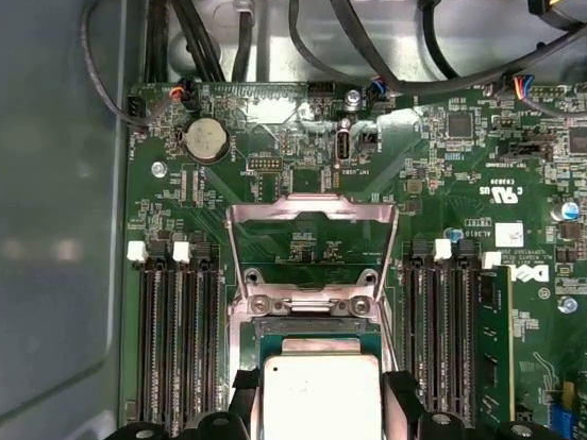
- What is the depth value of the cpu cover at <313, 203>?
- Around 19.7cm.
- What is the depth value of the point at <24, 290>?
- Around 13.7cm.
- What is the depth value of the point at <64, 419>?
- Around 15.9cm.
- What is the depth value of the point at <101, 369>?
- Around 18.7cm.
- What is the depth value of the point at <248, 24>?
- Around 22.6cm.
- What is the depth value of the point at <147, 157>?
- Around 20.8cm.
